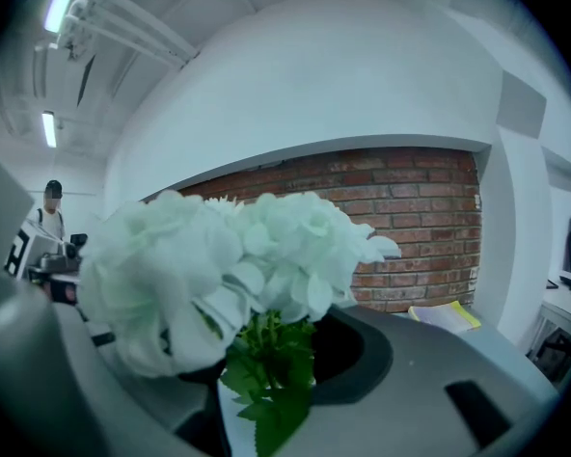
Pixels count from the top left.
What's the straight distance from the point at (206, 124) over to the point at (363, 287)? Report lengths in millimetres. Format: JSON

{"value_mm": 1089}

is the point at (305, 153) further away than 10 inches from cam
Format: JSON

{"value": true}

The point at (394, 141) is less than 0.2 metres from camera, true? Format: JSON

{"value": false}

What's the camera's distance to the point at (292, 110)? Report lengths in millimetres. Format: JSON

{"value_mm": 468}

